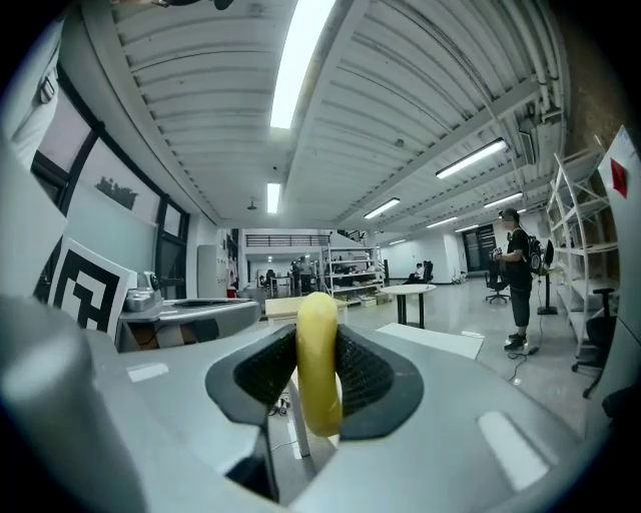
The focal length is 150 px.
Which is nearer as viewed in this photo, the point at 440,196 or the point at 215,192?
the point at 215,192

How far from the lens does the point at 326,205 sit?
3.577 m

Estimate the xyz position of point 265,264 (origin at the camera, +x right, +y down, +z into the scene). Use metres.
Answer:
(-1.654, 0.341, 4.516)

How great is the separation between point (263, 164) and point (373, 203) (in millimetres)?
2490

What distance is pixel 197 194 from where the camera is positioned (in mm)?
2264

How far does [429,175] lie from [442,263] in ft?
9.383

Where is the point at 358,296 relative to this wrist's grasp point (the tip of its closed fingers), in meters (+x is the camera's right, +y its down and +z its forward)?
(1.118, 1.192, 4.099)

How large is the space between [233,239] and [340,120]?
427.4 centimetres

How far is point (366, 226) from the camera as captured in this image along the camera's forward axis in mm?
4411

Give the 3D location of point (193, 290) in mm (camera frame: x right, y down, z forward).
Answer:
(-2392, 707, 2357)

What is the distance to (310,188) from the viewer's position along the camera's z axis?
2.769 metres

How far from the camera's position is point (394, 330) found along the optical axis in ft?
2.575

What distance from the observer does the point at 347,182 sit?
8.671ft

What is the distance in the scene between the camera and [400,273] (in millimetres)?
4714

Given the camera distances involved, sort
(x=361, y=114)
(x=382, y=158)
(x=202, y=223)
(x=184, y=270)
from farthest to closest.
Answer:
(x=202, y=223) → (x=184, y=270) → (x=382, y=158) → (x=361, y=114)

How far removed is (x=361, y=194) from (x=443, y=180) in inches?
70.11

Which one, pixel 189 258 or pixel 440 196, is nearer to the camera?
pixel 189 258

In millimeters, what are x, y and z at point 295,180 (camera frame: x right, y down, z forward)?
(-408, -1248, 2459)

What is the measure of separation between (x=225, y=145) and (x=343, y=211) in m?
3.143

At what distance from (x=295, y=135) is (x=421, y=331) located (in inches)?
82.91

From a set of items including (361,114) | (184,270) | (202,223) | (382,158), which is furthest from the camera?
(202,223)

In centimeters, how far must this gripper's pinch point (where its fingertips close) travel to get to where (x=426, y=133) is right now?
245.8

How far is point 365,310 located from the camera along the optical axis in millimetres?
3498

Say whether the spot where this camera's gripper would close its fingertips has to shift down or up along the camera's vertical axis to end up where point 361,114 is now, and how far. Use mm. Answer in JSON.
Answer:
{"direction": "up", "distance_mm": 1526}

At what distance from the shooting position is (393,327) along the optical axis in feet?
2.717

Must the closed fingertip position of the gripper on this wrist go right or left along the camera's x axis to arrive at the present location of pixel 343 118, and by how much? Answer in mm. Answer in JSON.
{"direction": "right", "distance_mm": 261}

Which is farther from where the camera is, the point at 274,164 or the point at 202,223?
the point at 202,223
